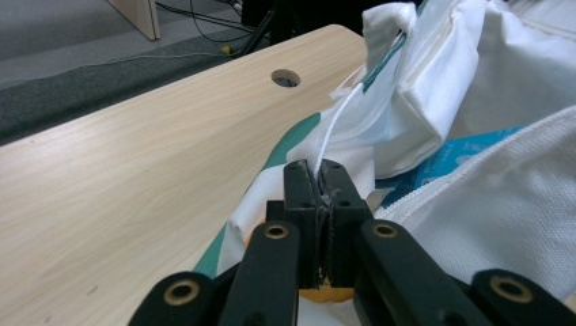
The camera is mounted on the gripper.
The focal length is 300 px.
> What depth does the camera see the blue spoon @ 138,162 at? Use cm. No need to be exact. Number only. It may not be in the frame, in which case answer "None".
None
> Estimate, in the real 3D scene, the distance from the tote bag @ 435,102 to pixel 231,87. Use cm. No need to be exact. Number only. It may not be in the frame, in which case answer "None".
34
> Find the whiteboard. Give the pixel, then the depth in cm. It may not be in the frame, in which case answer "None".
None
